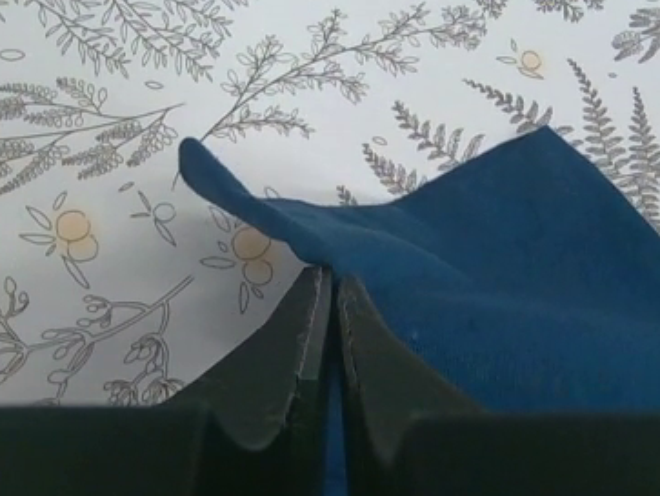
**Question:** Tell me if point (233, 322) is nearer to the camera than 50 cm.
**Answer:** yes

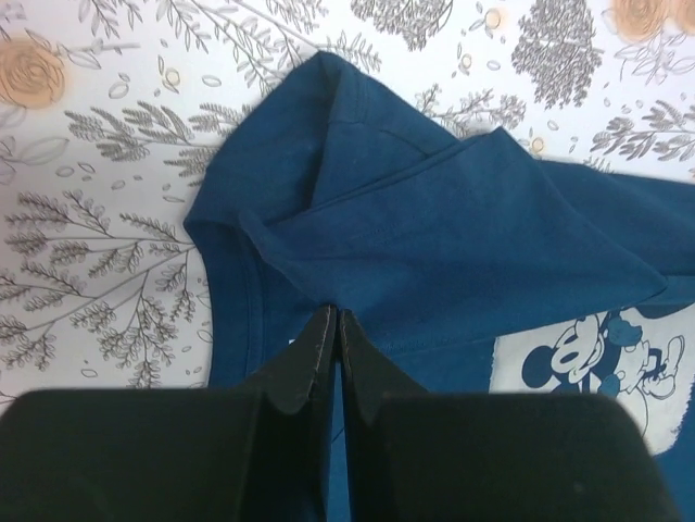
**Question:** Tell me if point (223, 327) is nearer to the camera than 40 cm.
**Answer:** yes

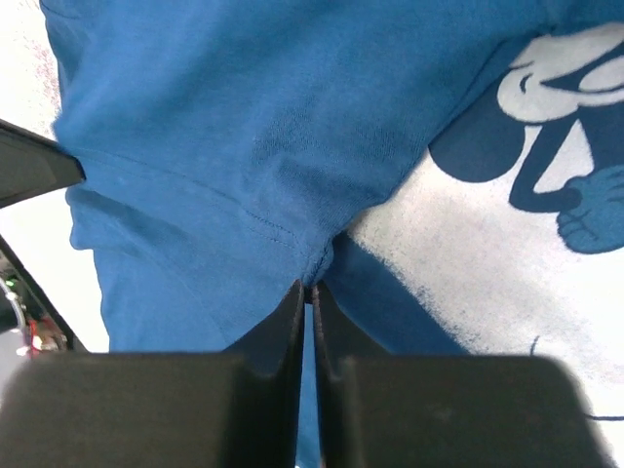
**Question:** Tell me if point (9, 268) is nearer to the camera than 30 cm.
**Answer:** no

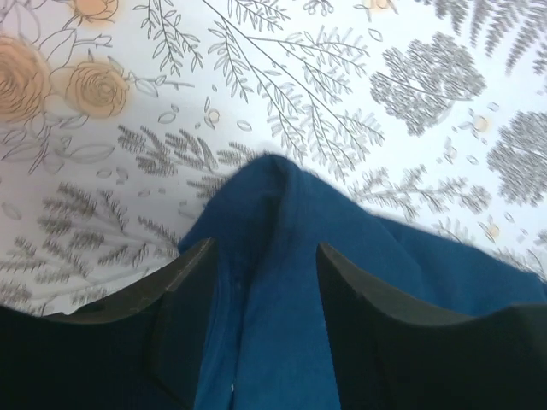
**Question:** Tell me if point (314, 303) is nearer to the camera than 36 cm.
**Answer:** yes

